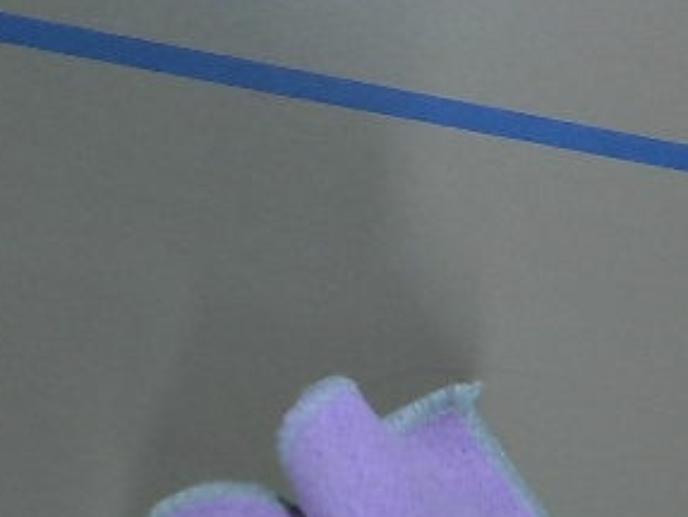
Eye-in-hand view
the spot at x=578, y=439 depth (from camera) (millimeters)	395
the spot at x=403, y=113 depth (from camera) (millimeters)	397
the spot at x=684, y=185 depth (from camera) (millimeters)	407
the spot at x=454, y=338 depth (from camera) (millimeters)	392
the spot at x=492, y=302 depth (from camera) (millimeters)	395
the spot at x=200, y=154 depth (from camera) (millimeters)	387
